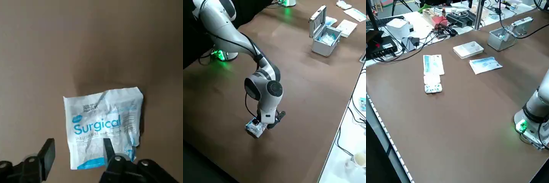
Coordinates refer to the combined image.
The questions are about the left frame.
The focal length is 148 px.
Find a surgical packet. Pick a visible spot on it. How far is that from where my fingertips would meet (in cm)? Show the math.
Where the fingertips would meet: at (79, 143), depth ~ 15.6 cm
Surgical packet: at (103, 126), depth ~ 16.4 cm
Ahead = object depth - fingertip depth = 16.4 - 15.6 = 0.8 cm
Right of the fingertips ~ 2.6 cm
Down from the fingertips ~ -1.7 cm
Distance = sqrt(ahead**2 + right**2 + down**2) = sqrt(0.8**2 + 2.6**2 + (-1.7)**2) = 3.2 cm
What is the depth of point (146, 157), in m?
0.22
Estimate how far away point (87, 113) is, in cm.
15.6
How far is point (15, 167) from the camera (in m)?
0.11
